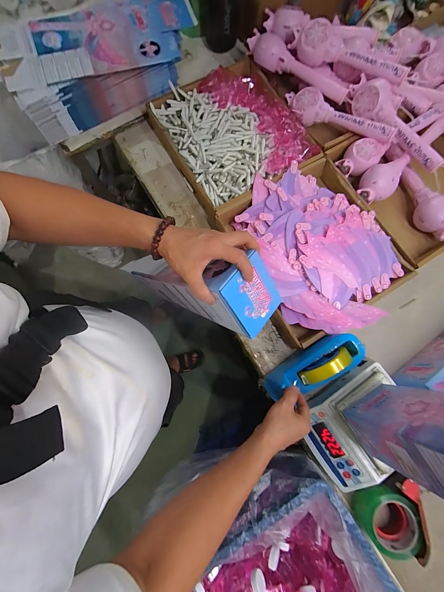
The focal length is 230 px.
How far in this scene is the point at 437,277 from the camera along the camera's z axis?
609mm

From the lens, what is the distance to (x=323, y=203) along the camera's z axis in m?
0.585

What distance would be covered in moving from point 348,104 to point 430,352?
69.1cm

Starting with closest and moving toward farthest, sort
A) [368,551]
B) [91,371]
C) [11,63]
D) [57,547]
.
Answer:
[57,547] → [91,371] → [368,551] → [11,63]

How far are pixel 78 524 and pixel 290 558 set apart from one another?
54.9cm

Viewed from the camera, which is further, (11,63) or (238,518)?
(11,63)

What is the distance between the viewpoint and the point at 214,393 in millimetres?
1187

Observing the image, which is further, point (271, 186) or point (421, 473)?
point (271, 186)

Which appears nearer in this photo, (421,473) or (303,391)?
(421,473)

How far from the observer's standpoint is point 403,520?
0.464m

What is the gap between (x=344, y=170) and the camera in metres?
0.645

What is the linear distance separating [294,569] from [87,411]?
578mm

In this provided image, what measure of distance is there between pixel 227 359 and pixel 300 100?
106.8 centimetres

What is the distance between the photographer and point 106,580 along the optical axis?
203mm

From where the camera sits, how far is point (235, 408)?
114.3cm

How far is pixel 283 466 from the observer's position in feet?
1.583

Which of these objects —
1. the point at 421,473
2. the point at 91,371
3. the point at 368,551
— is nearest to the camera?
the point at 91,371

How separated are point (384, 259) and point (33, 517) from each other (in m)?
0.694

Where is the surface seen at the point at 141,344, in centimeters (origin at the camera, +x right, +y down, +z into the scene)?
(-12.0, 7.1, 34.6)

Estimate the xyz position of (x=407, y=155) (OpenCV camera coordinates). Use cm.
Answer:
(49.4, -37.5, 62.3)

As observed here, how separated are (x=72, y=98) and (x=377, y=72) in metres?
0.784

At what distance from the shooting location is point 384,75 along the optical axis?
596 millimetres

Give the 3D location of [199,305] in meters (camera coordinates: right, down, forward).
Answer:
(-0.038, 0.015, 0.388)
